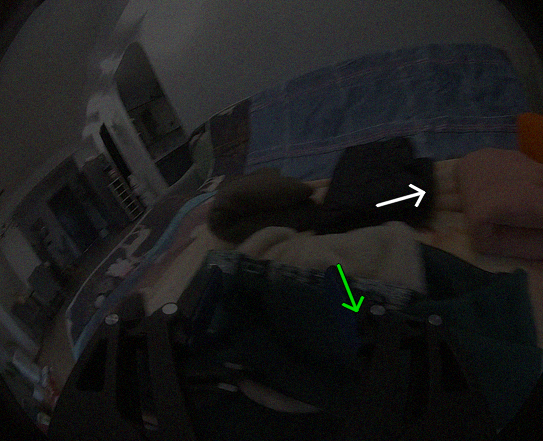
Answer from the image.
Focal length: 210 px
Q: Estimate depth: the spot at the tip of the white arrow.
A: 0.293m
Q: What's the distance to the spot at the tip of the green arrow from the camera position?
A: 0.077m
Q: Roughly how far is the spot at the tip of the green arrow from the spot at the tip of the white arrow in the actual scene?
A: 0.330m
